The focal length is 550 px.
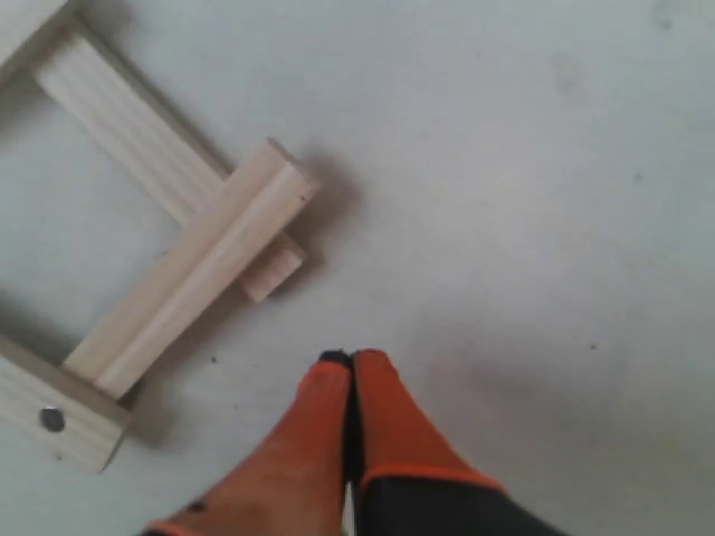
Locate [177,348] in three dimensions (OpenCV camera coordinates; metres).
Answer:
(-0.052, 0.030, 0.160)

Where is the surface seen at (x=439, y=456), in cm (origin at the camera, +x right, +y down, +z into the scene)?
(1.2, 2.9, 7.7)

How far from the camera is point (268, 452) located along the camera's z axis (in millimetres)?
78

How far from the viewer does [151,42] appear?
5.83 inches

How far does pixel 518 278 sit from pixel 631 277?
29 mm

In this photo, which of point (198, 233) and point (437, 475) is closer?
point (437, 475)

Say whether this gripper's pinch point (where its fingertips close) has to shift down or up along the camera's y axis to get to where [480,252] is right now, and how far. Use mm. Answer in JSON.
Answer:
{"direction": "up", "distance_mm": 30}

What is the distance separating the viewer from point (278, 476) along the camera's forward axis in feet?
0.233

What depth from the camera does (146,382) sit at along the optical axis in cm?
16.2

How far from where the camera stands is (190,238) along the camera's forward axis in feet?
0.464

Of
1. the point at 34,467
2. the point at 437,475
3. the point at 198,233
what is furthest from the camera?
the point at 34,467

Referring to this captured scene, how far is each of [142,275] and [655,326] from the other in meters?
0.142

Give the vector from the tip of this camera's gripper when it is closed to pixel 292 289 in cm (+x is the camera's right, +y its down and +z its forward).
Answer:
(-1.7, -1.9, 3.5)

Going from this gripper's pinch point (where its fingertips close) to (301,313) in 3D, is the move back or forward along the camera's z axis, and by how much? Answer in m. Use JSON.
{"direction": "forward", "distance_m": 0.035}

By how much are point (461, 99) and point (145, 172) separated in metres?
0.087

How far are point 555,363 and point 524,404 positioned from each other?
15mm

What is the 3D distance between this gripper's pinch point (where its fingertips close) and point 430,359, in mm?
41

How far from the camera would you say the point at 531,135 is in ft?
0.472

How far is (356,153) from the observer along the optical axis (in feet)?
0.486

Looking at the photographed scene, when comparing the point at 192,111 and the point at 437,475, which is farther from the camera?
the point at 192,111

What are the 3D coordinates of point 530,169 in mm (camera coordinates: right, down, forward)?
(46, -20, 145)

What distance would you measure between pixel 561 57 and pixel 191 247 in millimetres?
106

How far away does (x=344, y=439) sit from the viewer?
0.293 ft

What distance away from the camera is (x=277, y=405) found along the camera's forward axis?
0.527ft

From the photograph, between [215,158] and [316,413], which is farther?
[215,158]

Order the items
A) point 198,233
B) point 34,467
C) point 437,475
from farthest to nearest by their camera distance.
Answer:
point 34,467 → point 198,233 → point 437,475

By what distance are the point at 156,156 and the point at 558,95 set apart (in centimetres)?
10.7
